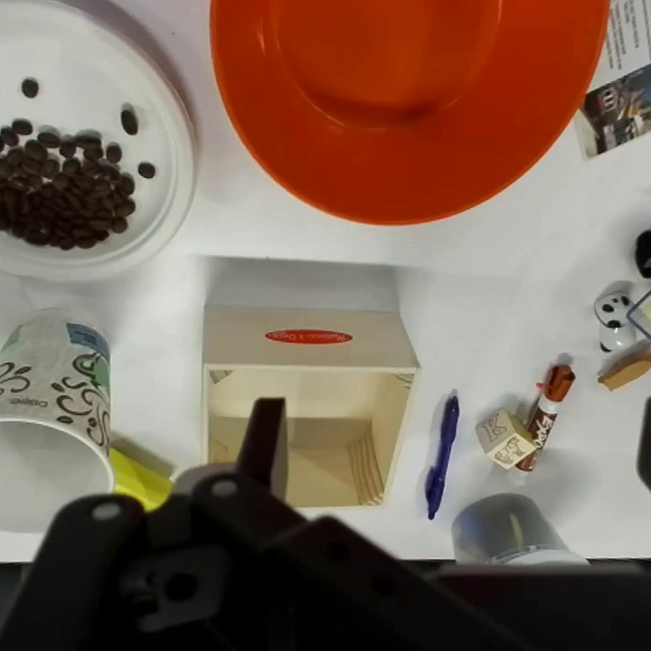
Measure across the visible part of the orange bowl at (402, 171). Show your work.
Real size ≈ 15.8 cm
Edge pixels: (227, 113), (574, 113)
Apparent size = 574 - 227 = 347 px
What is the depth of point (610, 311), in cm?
45.3
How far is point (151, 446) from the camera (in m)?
0.490
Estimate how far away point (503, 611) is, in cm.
8.5
